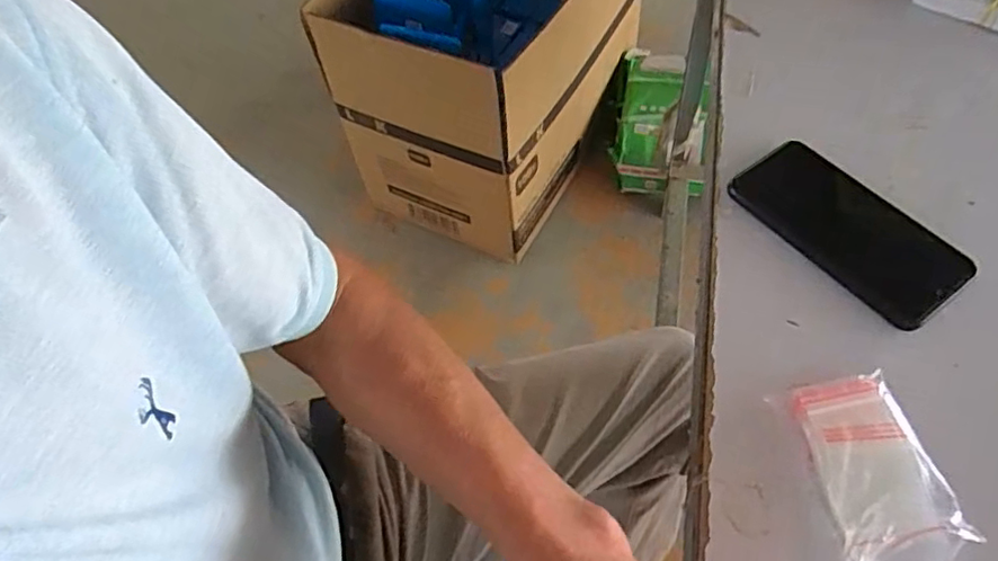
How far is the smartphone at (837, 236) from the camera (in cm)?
47.1
